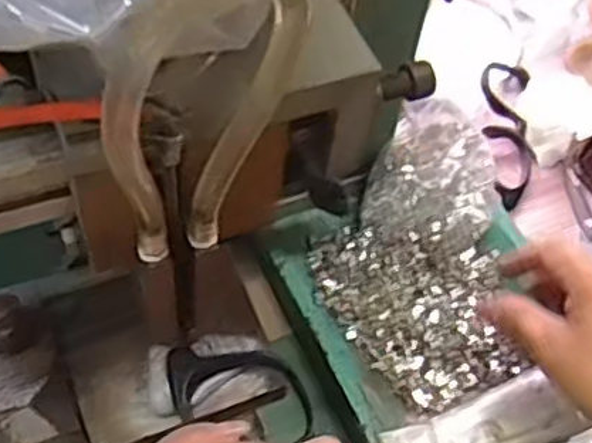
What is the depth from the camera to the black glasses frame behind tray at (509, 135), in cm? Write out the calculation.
Edge pixels: (501, 62), (513, 211)
Actual size across the view: about 11.5 cm
Size in the image = sqrt((513 - 501)^2 + (211 - 62)^2) = 149 px
Focal length: about 840 px
Distance = focal length * actual size / size in the image = 840 * 11.5 / 149 = 64.8 cm
